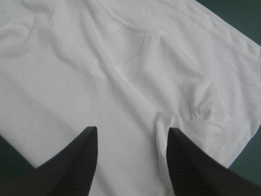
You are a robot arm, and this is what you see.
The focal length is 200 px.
Check whether the end effector's approach axis comes within 3 centimeters of the T-shirt at (102, 61). True or false?

False.

The small pucker at (195, 110) is to the right of the end effector, true? True or false?

True.

What forward advance puts the fingertips level with the T-shirt at (102, 61)?

19.8 centimeters.

Tell me whether the jaws would still fall short of the small pucker at (195, 110) once pushed 33 centimeters along their axis. True or false?

False.

